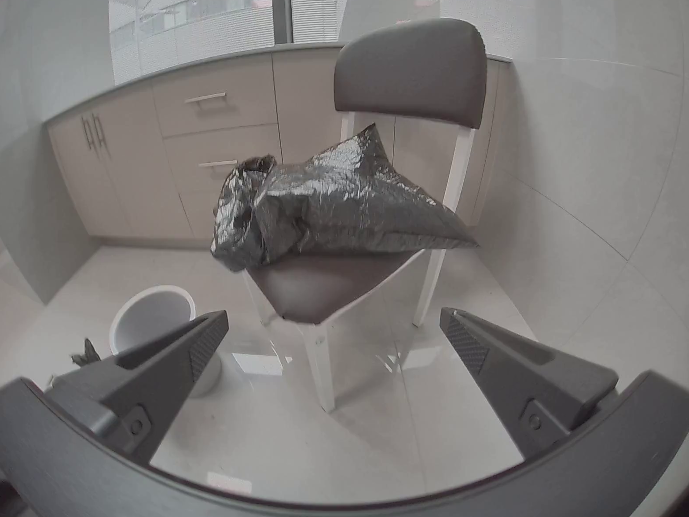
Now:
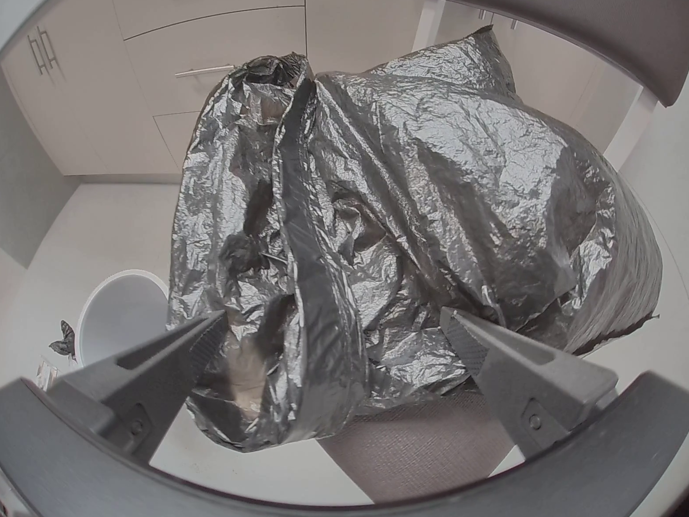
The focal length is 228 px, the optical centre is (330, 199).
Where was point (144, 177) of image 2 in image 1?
[162, 243]
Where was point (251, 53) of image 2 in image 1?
[246, 155]
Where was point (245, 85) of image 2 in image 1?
[244, 172]
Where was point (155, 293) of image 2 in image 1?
[177, 306]
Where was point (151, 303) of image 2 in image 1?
[170, 319]
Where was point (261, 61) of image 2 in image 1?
[252, 160]
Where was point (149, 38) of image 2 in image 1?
[181, 140]
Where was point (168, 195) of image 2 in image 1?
[184, 258]
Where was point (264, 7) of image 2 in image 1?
[254, 125]
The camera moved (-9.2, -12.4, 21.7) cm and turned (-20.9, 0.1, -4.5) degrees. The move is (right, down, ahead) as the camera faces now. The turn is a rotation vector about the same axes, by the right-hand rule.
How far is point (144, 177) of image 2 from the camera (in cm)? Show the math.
Same point in image 1: (162, 243)
Lens distortion: too large to triangulate
Estimated depth ~ 78.8 cm
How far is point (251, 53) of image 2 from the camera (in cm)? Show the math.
Same point in image 1: (246, 155)
Lens distortion: too large to triangulate
Estimated depth ~ 41.8 cm
